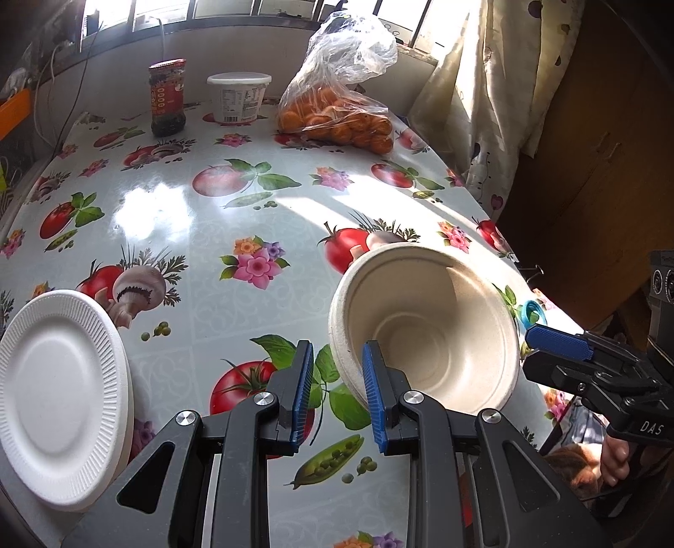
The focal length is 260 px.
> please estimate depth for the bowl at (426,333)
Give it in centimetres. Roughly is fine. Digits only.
19
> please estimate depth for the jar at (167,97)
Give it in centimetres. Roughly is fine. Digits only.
27
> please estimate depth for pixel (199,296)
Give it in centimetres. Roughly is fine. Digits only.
18
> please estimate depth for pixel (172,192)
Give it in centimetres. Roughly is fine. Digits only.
24
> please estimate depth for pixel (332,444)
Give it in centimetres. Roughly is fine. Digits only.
15
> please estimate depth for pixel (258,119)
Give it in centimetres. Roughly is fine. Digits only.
41
